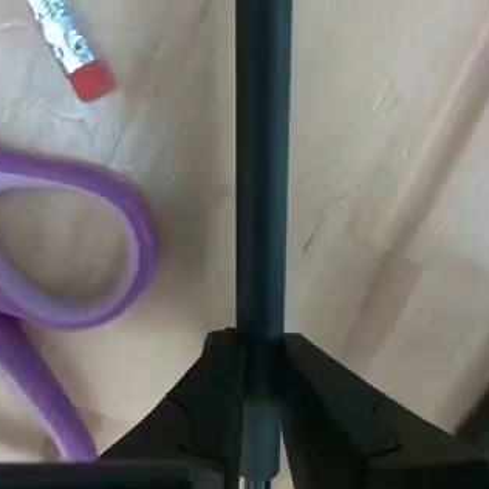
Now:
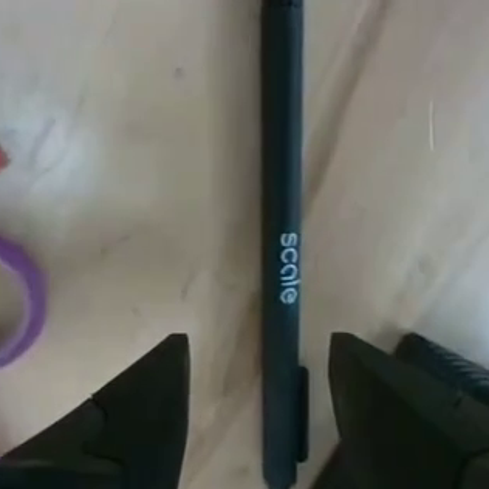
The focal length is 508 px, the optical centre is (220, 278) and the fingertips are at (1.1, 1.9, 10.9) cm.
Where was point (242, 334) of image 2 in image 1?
[367, 301]
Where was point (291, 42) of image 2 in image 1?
out of view
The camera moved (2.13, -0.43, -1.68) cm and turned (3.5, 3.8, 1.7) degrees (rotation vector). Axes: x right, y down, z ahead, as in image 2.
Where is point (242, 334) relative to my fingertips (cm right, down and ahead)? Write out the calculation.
Same point in image 1: (367, 301)
Lens distortion: small
Corrected for the turn = (367, 301) rotated by (-3.5, -3.8, -1.7) degrees = (333, 328)
Parallax in x = 333 - 242 = 91 px
Pixels from centre = 333 - 220 = 113 px
Depth = (focal length * move right - pixels from centre * move ahead) / parallax = (508 * 2.13 - 113 * (-1.68)) / 91 = (1082.04 - (-189.84)) / 91 = 1271.88 / 91 = 14.0 cm
Right of the camera = (x - centre x) * depth / focal length = (242 - 220) * 14.0 / 508 = 0.6 cm
Down from the camera = (y - centre y) * depth / focal length = (334 - 278) * 14.0 / 508 = 1.5 cm
Offset = (right, down, depth) - fingertips = (0.6, 1.5, 14.0) - (1.1, 1.9, 10.9) = (-0.5, -0.4, 3.1) cm
Between the fingers? no
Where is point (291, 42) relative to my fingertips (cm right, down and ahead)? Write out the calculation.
Same point in image 1: out of view, so can't triangulate
Depth: about 11.3 cm
Right of the camera = (x - centre x) * depth / focal length = (291 - 220) * 11.3 / 508 = 1.6 cm
Down from the camera = (y - centre y) * depth / focal length = (42 - 278) * 11.3 / 508 = -5.2 cm
Offset = (right, down, depth) - fingertips = (1.6, -5.2, 11.3) - (1.1, 1.9, 10.9) = (0.5, -7.1, 0.4) cm
Between the fingers? no
